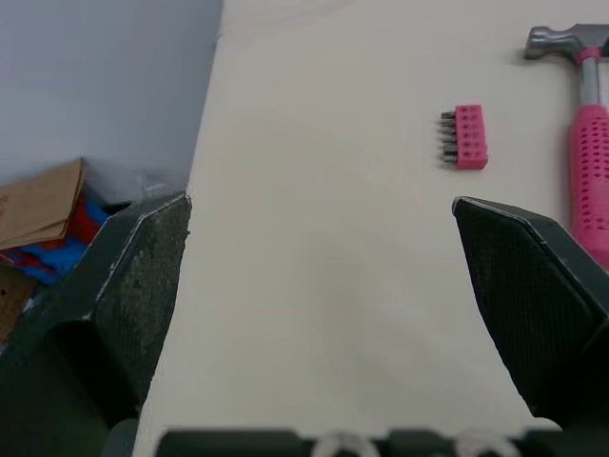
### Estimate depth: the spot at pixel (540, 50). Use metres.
0.263 metres

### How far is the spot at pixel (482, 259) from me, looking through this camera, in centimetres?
8.6 centimetres

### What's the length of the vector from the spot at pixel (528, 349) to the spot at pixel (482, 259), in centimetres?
2.3 centimetres

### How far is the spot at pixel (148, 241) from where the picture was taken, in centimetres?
7.1 centimetres

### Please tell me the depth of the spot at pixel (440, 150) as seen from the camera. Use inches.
9.4 inches

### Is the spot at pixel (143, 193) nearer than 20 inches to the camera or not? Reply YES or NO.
NO

